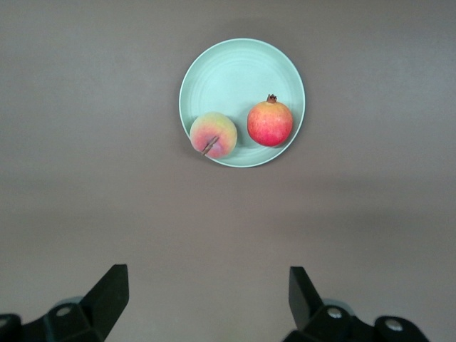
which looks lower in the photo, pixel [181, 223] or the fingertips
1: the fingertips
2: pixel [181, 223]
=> 1
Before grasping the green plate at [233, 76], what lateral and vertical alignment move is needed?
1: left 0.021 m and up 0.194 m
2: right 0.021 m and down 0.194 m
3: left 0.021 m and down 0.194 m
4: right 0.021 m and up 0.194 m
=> 4
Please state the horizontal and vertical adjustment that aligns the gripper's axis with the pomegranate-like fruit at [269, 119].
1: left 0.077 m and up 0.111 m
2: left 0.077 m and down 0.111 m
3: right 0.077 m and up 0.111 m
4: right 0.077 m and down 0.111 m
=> 3
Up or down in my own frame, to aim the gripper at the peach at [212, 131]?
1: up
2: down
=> 1
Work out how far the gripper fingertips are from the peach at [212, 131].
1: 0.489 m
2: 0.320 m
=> 2
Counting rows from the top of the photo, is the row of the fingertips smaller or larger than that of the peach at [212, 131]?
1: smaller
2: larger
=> 2
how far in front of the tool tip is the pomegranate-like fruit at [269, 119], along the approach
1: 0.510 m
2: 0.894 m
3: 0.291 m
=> 3
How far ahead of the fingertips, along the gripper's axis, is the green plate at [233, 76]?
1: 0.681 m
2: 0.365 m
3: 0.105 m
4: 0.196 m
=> 2
